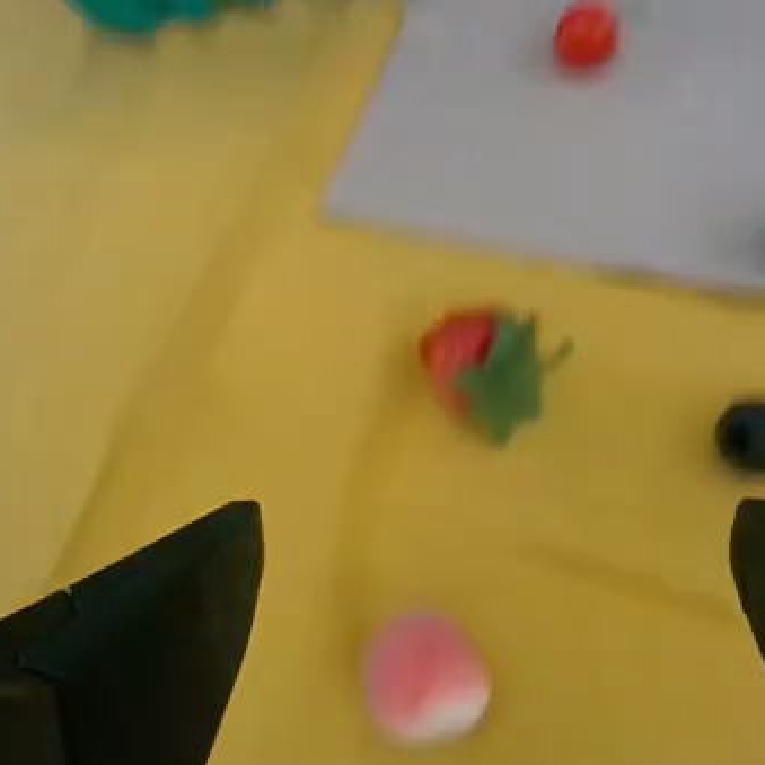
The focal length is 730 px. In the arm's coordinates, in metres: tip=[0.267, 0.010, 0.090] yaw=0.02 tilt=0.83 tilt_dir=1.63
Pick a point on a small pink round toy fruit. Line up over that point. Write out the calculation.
Small pink round toy fruit: pixel (425, 678)
Where the gripper would land: (473, 644)
Offset right in the picture ≈ -0.012 m
Offset up in the picture ≈ -0.010 m
Picture right, in the arm's axes = (cos(yaw), sin(yaw)) = (cos(0.02), sin(0.02)) = (1.000, 0.020)
Picture up, in the arm's axes = (-sin(yaw), cos(yaw)) = (-0.020, 1.000)
Move = offset right × picture right + offset up × picture up = -0.012 × (1.000, 0.020) + (-0.010) × (-0.020, 1.000) = (-0.012, -0.010) m
Goal = tip + move = (0.267, 0.010) + (-0.012, -0.010) = (0.255, 0.000) m
Length of the move = √((-0.012)² + (-0.010)²) = 0.016 m
Already lined up (within 0.02 m)? 0.016 < 0.02, so yes
